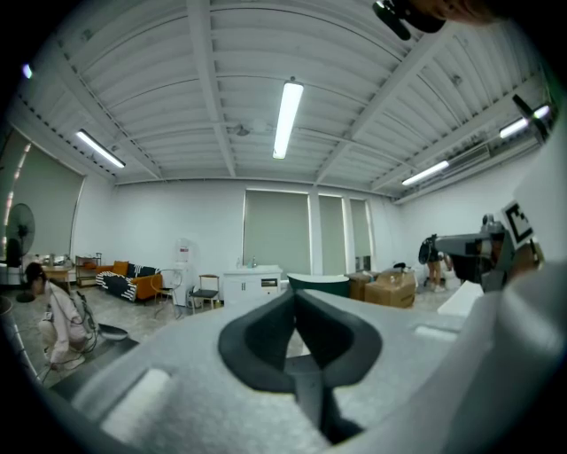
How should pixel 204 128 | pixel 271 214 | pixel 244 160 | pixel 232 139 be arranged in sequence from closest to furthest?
pixel 204 128 < pixel 232 139 < pixel 244 160 < pixel 271 214

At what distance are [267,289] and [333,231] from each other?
2.02m

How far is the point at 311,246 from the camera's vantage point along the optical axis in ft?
9.74

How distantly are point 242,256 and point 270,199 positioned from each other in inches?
55.60

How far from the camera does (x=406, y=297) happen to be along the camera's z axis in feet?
5.28

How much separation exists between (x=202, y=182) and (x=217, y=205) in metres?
0.70

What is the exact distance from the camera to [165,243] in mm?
2183

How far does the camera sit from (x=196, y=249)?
234.9 cm

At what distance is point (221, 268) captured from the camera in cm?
240.7

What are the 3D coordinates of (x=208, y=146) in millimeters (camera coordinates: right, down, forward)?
(-1387, -1336, 1894)

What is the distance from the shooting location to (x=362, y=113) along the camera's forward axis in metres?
1.33

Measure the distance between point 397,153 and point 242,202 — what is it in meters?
3.40

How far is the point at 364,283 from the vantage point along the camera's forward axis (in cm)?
218.5

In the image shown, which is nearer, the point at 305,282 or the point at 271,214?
the point at 305,282

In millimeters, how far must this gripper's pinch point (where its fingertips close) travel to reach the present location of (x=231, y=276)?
2248

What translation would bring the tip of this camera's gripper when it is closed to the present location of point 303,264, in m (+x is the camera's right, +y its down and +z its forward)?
(0.297, 0.837, 2.779)

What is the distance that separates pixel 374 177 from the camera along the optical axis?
3020mm

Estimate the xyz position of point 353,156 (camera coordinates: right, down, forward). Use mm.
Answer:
(1251, -1331, 2300)

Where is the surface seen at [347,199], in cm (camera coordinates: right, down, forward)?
(155.8, -66.5, 340.1)

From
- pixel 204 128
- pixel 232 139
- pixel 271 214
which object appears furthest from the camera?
pixel 271 214

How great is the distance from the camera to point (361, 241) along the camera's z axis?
130.18 inches

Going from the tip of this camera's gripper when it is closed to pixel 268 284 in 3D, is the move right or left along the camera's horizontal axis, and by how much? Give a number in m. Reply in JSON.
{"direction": "left", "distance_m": 0.356}

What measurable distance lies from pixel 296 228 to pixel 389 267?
9.836 ft

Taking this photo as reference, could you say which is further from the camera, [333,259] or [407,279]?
[333,259]

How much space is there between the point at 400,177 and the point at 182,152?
4926mm

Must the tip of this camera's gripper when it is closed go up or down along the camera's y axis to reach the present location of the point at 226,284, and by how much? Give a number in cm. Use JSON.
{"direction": "down", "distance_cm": 91.4}
